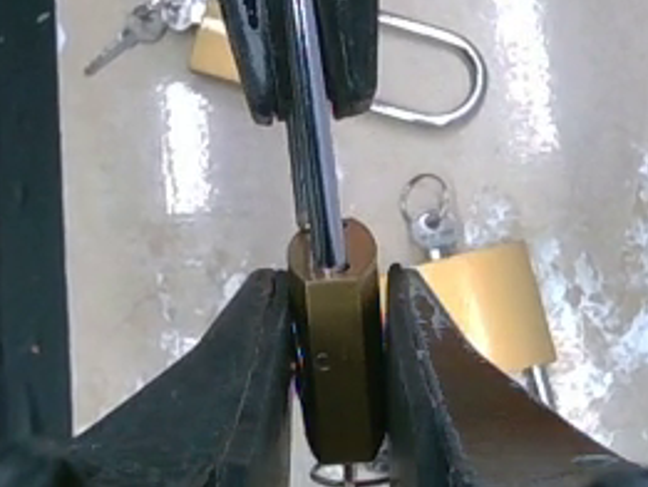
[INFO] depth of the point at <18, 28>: 45 cm
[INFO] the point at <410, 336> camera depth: 11 cm
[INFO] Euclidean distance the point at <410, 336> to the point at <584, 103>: 32 cm
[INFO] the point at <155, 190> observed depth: 43 cm
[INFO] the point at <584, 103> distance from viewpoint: 41 cm
